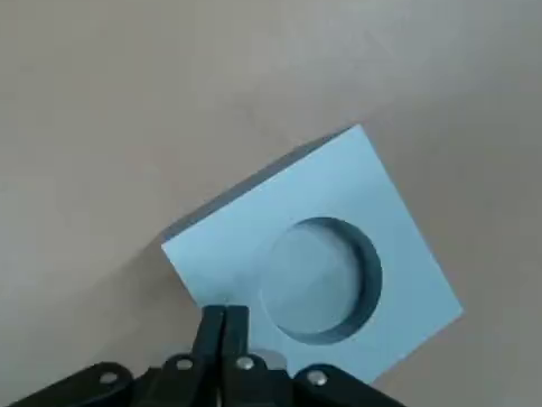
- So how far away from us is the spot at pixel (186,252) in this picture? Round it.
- 16 cm.
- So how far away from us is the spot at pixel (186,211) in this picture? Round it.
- 23 cm.
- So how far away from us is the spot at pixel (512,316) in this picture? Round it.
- 27 cm.
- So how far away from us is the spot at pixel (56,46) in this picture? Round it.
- 21 cm.
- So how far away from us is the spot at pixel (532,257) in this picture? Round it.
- 28 cm.
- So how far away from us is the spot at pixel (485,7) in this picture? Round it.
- 26 cm.
